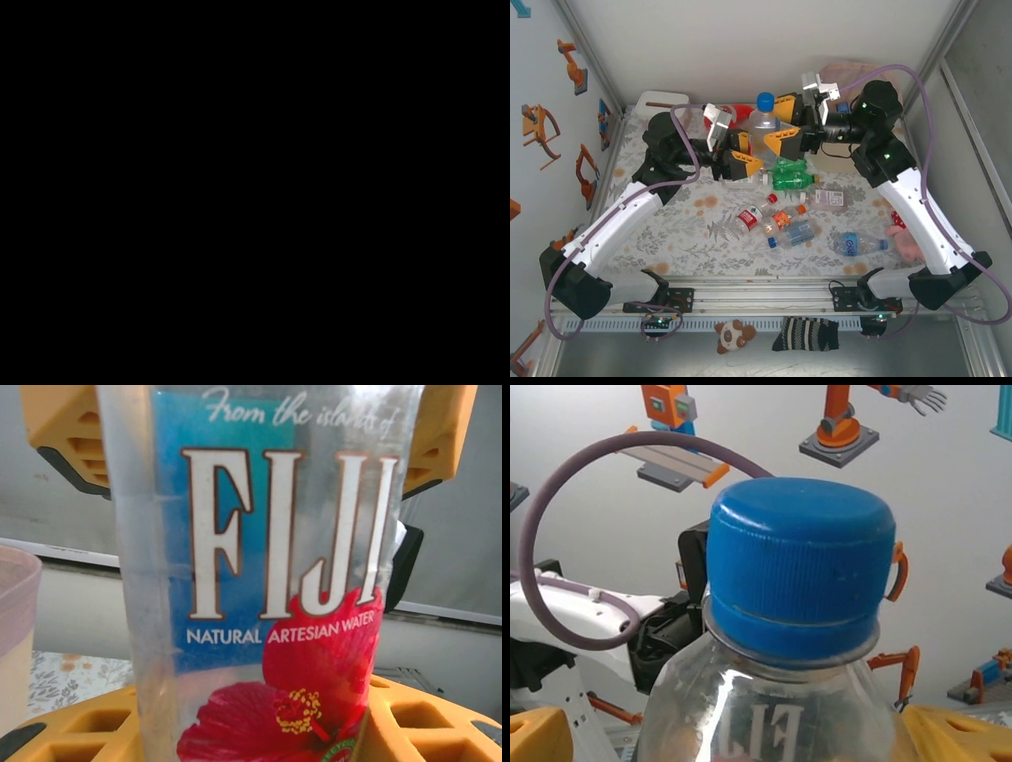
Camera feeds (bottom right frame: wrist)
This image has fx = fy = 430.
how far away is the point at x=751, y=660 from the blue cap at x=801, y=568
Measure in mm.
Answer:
22
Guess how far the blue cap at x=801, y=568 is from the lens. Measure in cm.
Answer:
7.5
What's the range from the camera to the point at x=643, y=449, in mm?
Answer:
657
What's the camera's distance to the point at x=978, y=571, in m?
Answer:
0.771
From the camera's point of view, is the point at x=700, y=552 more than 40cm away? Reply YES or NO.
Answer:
NO
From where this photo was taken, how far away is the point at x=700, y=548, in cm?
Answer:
26.4
